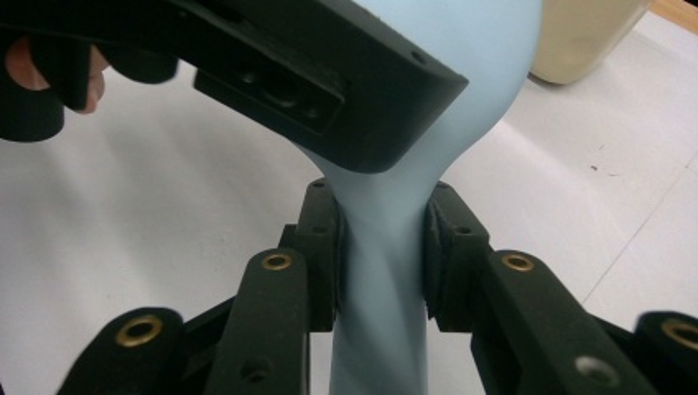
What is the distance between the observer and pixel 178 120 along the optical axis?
0.213m

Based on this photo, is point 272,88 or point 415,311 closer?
point 272,88

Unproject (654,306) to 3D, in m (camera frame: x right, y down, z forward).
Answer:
(0.153, 0.054, 0.177)

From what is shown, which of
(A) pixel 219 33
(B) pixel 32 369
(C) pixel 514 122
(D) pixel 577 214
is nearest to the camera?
(A) pixel 219 33

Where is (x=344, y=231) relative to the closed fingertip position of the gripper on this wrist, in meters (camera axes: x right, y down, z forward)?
(-0.010, 0.000, -0.020)

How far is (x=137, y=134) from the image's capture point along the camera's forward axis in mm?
206

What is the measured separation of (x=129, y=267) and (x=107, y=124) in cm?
9.4

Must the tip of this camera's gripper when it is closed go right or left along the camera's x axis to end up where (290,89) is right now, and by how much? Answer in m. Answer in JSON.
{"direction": "left", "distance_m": 0.019}

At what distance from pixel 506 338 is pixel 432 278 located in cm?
2.5

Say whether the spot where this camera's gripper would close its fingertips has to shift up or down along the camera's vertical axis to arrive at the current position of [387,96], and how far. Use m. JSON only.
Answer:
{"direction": "up", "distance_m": 0.026}

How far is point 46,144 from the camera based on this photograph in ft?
0.649

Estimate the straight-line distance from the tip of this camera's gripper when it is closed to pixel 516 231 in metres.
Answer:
0.115

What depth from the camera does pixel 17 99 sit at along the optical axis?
4.64 inches

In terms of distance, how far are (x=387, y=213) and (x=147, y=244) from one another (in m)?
0.138

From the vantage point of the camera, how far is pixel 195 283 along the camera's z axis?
167 millimetres

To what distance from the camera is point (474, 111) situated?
0.087 metres

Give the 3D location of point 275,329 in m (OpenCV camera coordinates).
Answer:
(-0.011, 0.020, 0.055)

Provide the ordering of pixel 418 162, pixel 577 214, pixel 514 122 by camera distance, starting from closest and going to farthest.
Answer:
pixel 418 162
pixel 577 214
pixel 514 122

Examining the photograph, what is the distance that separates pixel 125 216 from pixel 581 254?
0.238 meters

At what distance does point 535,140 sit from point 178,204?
0.705 ft

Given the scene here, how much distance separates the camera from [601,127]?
23.6 centimetres

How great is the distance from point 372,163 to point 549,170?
18.8 cm

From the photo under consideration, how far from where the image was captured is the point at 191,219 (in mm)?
183

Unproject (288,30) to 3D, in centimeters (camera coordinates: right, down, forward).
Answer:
(-1.1, -3.1, 6.6)

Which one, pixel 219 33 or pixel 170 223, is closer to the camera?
pixel 219 33

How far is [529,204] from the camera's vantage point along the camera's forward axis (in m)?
0.201

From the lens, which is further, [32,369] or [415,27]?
[32,369]
